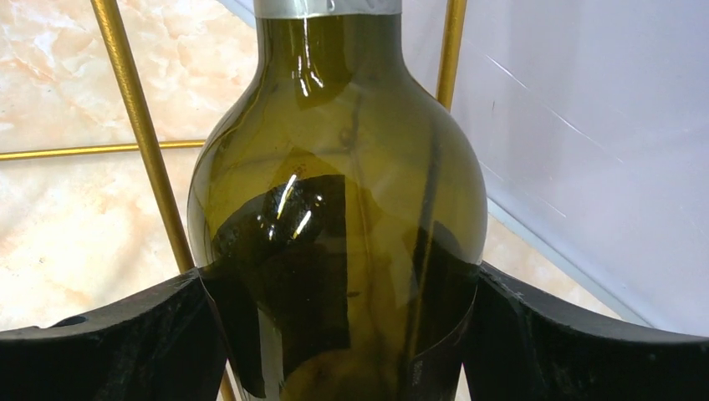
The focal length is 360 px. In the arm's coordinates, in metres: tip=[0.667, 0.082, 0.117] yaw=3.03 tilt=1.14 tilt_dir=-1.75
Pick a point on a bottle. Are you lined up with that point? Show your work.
Bottle: at (338, 204)
Where the gripper would land if it went straight down: (345, 252)
Offset right in the image ≈ -0.011 m
Offset up in the image ≈ -0.001 m
Image right, in the arm's axes = (cos(yaw), sin(yaw)) = (cos(3.03), sin(3.03)) = (-0.994, 0.111)
Image up, in the arm's axes = (-sin(yaw), cos(yaw)) = (-0.111, -0.994)
Move = offset right * image right + offset up * image up = -0.011 * (-0.994, 0.111) + (-0.001) * (-0.111, -0.994) = (0.011, 0.000) m
Goal = tip + move = (0.667, 0.082) + (0.011, 0.000) = (0.678, 0.082) m
Distance to move = sqrt(0.011^2 + 0.000^2) = 0.011 m
Lined up (within 0.02 m)? 0.011 < 0.02, so yes
